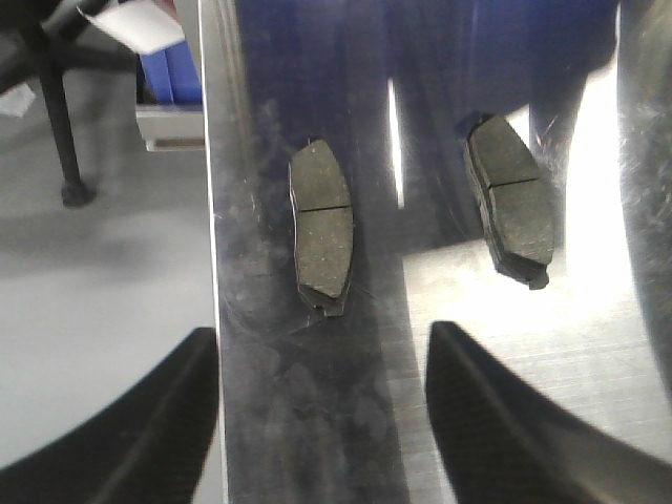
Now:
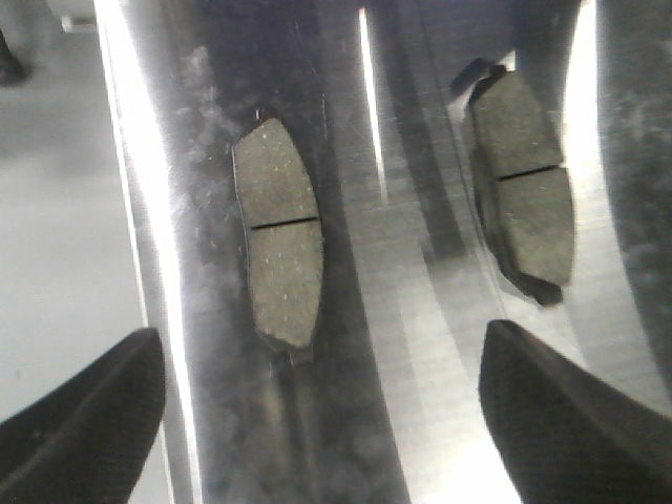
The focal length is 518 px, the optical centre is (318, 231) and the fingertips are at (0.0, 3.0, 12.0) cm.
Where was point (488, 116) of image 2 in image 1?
[480, 143]
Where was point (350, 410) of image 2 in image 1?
[371, 356]
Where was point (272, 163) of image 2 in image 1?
[318, 168]
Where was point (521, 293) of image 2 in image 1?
[512, 274]
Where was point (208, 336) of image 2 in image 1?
[261, 292]
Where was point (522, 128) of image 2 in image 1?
[507, 152]
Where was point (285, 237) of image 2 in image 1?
[325, 218]
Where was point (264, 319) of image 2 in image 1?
[305, 275]
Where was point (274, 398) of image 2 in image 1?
[310, 342]
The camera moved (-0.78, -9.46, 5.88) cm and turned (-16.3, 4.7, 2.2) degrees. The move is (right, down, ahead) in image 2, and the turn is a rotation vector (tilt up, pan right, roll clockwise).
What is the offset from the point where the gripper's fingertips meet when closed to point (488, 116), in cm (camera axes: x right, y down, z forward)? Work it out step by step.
Same point in image 1: (480, 143)
Lens distortion: small
Without the rotation = (480, 143) rotated by (16.3, -4.7, -2.2) degrees = (441, -23)
Shift in y = -23 - 116 = -139 px
Pixels from centre = -23 - 231 = -254 px
Depth = (focal length · move down - pixels from centre · move ahead) / shift = (518 · (-9.46) - (-254) · 5.88) / (-139) = (-4900.28 - (-1493.52)) / (-139) = -3406.76 / (-139) = 24.5 cm
Right of the camera = (x - centre x) · depth / focal length = (488 - 318) · 24.5 / 518 = 8.0 cm
Down from the camera = (y - centre y) · depth / focal length = (116 - 231) · 24.5 / 518 = -5.4 cm
Offset = (right, down, depth) - fingertips = (8.0, -5.4, 24.5) - (0.0, 3.0, 12.0) = (8.0, -8.4, 12.5) cm
Would the fingertips close on that exact spot? no
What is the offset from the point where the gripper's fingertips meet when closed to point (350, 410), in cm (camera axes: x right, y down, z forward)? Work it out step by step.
Same point in image 1: (371, 356)
Lens distortion: small
Without the rotation = (371, 356) rotated by (16.3, -4.7, -2.2) degrees = (329, 205)
Shift in y = 205 - 410 = -205 px
Pixels from centre = 205 - 231 = -26 px
Depth = (focal length · move down - pixels from centre · move ahead) / shift = (518 · (-9.46) - (-26) · 5.88) / (-205) = (-4900.28 - (-152.88)) / (-205) = -4747.4 / (-205) = 23.2 cm
Right of the camera = (x - centre x) · depth / focal length = (350 - 318) · 23.2 / 518 = 1.4 cm
Down from the camera = (y - centre y) · depth / focal length = (410 - 231) · 23.2 / 518 = 8.0 cm
Offset = (right, down, depth) - fingertips = (1.4, 8.0, 23.2) - (0.0, 3.0, 12.0) = (1.4, 5.0, 11.2) cm
Would the fingertips close on that exact spot? no
